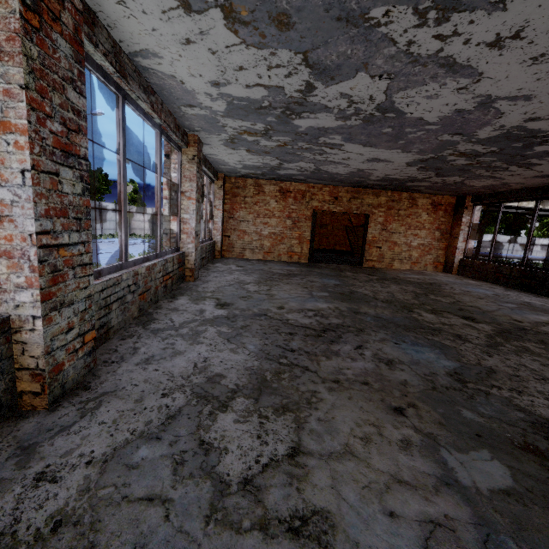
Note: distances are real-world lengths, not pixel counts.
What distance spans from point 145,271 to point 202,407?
8.46 ft

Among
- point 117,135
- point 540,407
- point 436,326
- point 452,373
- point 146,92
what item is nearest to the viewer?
point 540,407

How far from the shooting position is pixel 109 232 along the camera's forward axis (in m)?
30.4

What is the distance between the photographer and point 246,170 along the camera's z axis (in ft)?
30.6

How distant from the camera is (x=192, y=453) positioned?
1.70m

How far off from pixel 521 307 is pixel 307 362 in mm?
6313

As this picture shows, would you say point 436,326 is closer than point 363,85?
No

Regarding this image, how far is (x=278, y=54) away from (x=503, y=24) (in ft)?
6.48

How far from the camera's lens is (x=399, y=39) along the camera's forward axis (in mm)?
2553

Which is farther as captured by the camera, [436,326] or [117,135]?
[436,326]

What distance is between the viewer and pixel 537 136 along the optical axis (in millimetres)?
4566

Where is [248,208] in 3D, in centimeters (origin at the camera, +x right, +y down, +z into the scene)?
(-106, -266, 1111)

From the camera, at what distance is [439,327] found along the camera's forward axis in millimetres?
4473

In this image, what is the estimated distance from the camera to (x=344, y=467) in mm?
1675

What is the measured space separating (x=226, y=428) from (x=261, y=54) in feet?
11.7

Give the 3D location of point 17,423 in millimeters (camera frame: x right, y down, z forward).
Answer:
(-1708, 990, 1825)

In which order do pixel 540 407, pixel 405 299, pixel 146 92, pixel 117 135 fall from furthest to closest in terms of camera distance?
pixel 405 299, pixel 146 92, pixel 117 135, pixel 540 407

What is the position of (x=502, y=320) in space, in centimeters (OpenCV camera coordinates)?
(427, 86, 515)

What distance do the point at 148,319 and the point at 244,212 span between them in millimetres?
7953

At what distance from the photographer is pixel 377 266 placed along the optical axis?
1185cm

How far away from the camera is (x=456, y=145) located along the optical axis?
5277 mm

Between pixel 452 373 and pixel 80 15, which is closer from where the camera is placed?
pixel 80 15

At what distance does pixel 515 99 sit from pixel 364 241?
27.5ft
